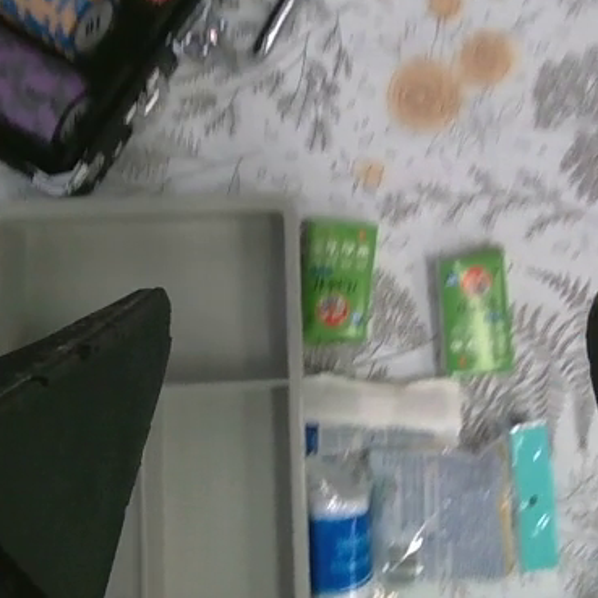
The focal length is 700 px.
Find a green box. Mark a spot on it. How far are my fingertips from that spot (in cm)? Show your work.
Where the fingertips would meet: at (372, 304), depth ≈ 14.9 cm
Green box: at (472, 274), depth ≈ 35.2 cm
Ahead = object depth - fingertip depth = 35.2 - 14.9 = 20.3 cm
Right of the fingertips ≈ 4.7 cm
Down from the fingertips ≈ 1.1 cm
Total distance = √(ahead² + right² + down²) = √(20.3² + 4.7² + 1.1²) = 20.9 cm
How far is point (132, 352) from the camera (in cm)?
12.7
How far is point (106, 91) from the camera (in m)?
0.329
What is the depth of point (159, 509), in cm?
33.5
